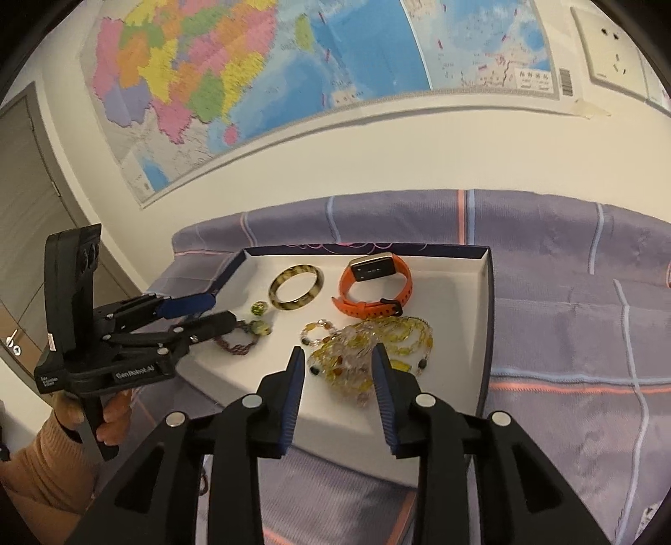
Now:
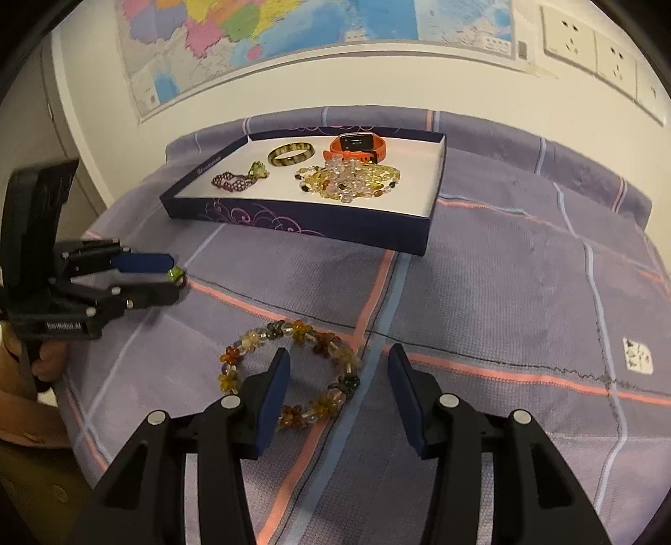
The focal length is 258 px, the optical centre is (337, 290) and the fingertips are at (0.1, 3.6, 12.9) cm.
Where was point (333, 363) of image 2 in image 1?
out of view
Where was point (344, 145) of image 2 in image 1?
[359, 276]
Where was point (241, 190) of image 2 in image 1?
[243, 355]
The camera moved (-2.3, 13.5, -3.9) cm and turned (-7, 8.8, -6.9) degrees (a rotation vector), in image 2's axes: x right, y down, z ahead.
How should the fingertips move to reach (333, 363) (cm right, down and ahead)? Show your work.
In image 1: out of view, so can't triangulate
Estimated depth ≈ 12.7 cm
Right of the camera = (x - centre x) · depth / focal length = (333 - 337) · 12.7 / 258 = -0.2 cm
Down from the camera = (y - centre y) · depth / focal length = (363 - 290) · 12.7 / 258 = 3.6 cm
Offset = (right, down, depth) - fingertips = (-0.2, 3.6, 12.7) - (0.1, 3.6, 12.9) = (-0.3, 0.0, -0.2) cm
Would closing now pinch that exact spot? yes
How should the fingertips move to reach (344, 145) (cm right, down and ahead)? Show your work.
In image 1: (359, 276)
Lens distortion: too large to triangulate
Estimated depth ≈ 28.1 cm
Right of the camera ≈ 1.0 cm
Down from the camera ≈ -17.8 cm
Offset = (right, down, depth) - fingertips = (1.0, -17.8, 28.1) - (0.1, 3.6, 12.9) = (0.9, -21.4, 15.2) cm
Would closing now pinch that exact spot? no
